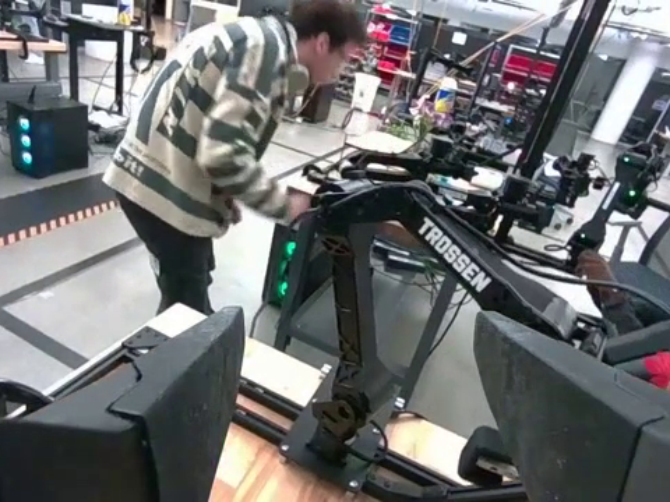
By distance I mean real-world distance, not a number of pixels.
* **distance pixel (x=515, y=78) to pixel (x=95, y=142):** 3.52 m
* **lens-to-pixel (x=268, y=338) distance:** 2.06 m
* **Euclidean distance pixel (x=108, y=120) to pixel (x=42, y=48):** 0.87 m
